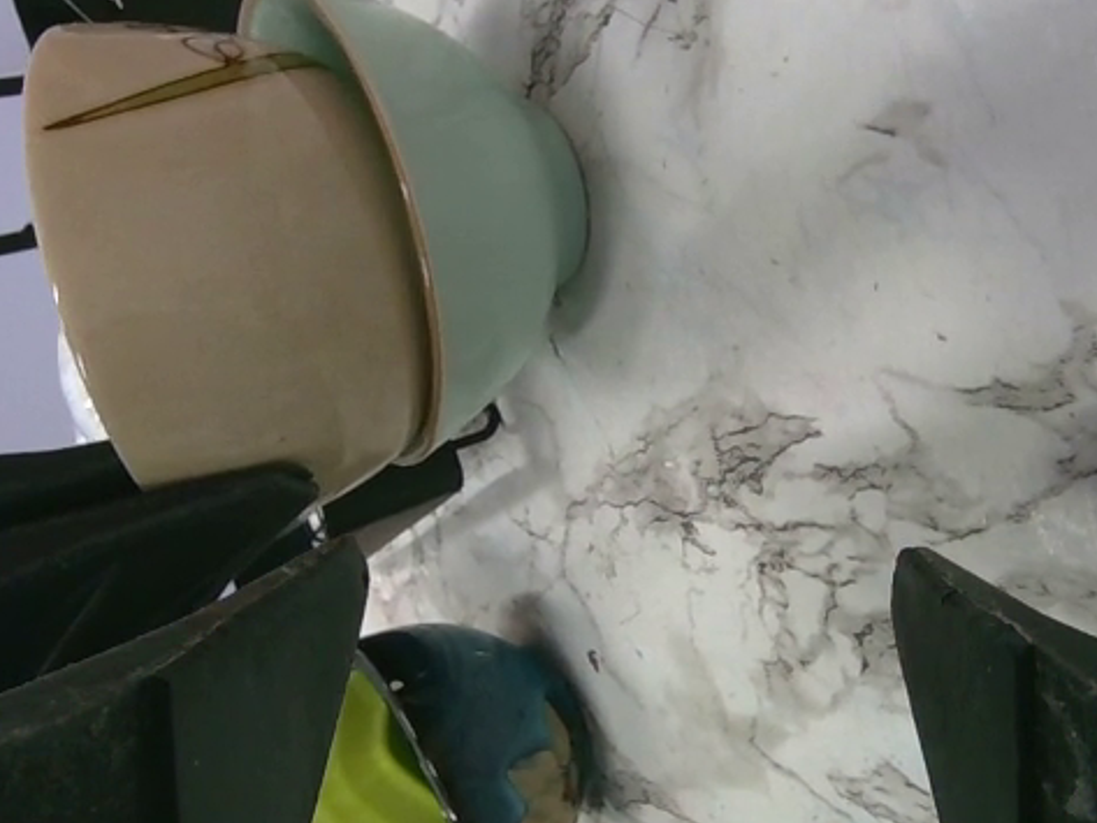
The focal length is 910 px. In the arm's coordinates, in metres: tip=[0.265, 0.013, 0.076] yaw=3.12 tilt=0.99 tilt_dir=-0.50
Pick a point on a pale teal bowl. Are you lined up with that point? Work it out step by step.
Pale teal bowl: at (483, 161)
Going straight down, the gripper lands at: (891, 452)
Offset right in the picture ≈ -0.084 m
Offset up in the picture ≈ 0.051 m
Picture right, in the arm's axes = (cos(yaw), sin(yaw)) = (cos(3.12), sin(3.12)) = (-1.000, 0.022)
Picture up, in the arm's axes = (-sin(yaw), cos(yaw)) = (-0.022, -1.000)
Move = offset right × picture right + offset up × picture up = -0.084 × (-1.000, 0.022) + 0.051 × (-0.022, -1.000) = (0.083, -0.053) m
Target = tip + move = (0.265, 0.013) + (0.083, -0.053) = (0.348, -0.040) m
Distance to move = √(0.083² + (-0.053)²) = 0.098 m
Lined up (within 0.02 m)? 0.098 ≥ 0.02, so no
